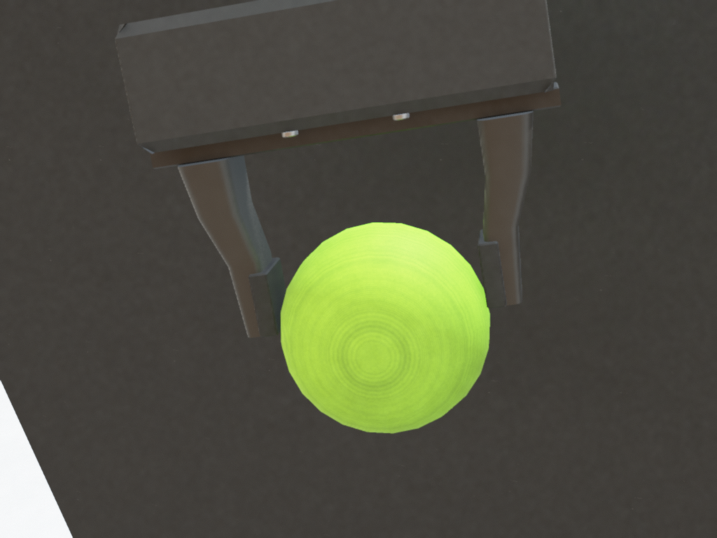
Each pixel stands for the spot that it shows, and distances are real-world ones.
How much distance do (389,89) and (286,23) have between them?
0.04m

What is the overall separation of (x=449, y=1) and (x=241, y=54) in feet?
0.20

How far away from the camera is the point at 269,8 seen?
1.121ft

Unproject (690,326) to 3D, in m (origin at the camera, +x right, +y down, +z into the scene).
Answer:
(0.139, 0.024, 0.494)

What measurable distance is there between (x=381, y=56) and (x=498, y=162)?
0.05 metres

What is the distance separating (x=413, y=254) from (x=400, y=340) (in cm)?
2.7

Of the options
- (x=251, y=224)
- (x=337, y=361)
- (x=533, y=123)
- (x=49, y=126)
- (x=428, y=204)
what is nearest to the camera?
(x=337, y=361)

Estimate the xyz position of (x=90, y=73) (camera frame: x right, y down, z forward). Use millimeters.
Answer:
(-128, -94, 564)

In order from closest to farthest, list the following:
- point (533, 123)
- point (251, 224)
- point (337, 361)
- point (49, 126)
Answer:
point (337, 361) < point (251, 224) < point (533, 123) < point (49, 126)

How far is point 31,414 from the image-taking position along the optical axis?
743 millimetres

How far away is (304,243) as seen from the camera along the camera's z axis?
0.56m

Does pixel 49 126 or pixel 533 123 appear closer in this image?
pixel 533 123

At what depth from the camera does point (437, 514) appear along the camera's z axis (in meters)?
0.63

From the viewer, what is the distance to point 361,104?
344 mm

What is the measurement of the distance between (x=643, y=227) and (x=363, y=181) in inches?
4.98

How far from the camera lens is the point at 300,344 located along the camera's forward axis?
356mm

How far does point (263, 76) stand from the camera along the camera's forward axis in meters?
0.35

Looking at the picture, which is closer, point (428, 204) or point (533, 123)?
point (533, 123)

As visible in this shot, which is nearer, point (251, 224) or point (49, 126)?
point (251, 224)

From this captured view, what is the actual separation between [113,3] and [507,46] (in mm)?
259

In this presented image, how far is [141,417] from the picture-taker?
0.69 m

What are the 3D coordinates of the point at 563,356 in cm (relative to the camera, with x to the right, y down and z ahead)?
(9.3, 4.0, 53.2)

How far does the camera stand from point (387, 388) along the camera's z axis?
1.145 feet
